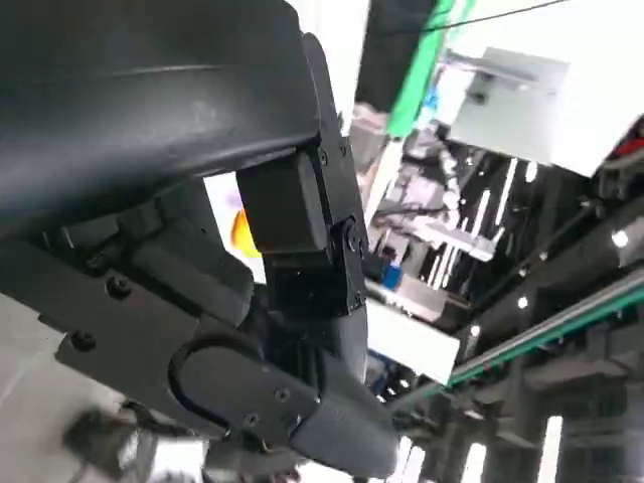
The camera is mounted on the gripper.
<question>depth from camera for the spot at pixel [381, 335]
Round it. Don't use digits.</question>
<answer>Three hundred sixty-eight centimetres</answer>
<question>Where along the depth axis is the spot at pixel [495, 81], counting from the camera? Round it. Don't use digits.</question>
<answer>One hundred fifty-six centimetres</answer>
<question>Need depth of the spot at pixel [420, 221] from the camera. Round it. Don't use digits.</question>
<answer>Two hundred eighty centimetres</answer>
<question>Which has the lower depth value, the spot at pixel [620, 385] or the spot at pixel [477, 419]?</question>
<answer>The spot at pixel [620, 385]</answer>
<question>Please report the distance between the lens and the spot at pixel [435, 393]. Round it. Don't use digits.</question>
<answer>Five hundred eighty centimetres</answer>
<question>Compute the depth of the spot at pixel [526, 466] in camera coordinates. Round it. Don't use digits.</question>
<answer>Four hundred fifteen centimetres</answer>
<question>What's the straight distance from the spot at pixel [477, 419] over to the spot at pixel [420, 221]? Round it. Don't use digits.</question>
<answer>Three hundred fifty-four centimetres</answer>
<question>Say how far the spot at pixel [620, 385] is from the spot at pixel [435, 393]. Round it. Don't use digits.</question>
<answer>Two hundred ninety-seven centimetres</answer>
